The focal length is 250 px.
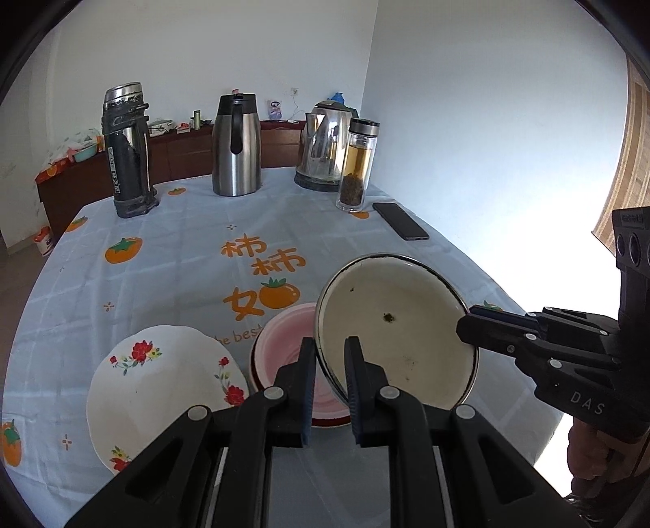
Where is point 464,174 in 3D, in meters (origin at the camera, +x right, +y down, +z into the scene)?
(0.947, -0.733, 1.435)

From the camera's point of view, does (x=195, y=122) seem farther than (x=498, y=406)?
Yes

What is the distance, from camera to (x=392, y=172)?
7.052 ft

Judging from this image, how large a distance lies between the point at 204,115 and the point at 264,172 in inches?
75.73

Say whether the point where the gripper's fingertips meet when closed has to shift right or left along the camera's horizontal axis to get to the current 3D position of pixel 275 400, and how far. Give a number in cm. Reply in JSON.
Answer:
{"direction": "left", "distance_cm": 1.7}

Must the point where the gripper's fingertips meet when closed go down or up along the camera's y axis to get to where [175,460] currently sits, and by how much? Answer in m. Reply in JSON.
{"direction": "down", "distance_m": 0.018}

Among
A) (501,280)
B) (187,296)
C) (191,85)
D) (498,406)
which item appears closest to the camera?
(498,406)

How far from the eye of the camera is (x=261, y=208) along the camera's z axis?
52.4 centimetres

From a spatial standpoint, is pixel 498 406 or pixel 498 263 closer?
pixel 498 406

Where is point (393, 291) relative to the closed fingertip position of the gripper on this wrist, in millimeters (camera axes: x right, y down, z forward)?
(45, -27, 34)

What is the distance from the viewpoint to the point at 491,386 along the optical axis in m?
0.260

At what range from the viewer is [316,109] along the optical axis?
53.2cm

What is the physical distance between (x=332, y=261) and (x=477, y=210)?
147.5cm

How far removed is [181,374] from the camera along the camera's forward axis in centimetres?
21.3

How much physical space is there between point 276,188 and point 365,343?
0.568m

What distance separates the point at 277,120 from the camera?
6.933 ft

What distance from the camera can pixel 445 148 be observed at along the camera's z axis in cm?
151.1

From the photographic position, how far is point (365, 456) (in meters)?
0.194

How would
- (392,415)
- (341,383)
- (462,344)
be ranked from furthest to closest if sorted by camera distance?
(462,344) > (341,383) > (392,415)

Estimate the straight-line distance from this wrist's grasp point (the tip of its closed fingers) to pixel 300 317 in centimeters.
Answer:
11.2

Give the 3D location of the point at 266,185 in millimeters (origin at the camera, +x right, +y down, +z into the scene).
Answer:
(-167, -255, 629)

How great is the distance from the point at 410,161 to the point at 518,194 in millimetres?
1041

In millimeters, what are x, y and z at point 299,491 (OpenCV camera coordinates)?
(-25, 187, 161)

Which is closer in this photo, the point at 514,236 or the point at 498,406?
the point at 498,406

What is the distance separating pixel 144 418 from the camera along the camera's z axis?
0.172 m

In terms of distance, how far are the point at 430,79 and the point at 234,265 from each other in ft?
6.917

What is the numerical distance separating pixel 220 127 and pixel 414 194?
1829 mm
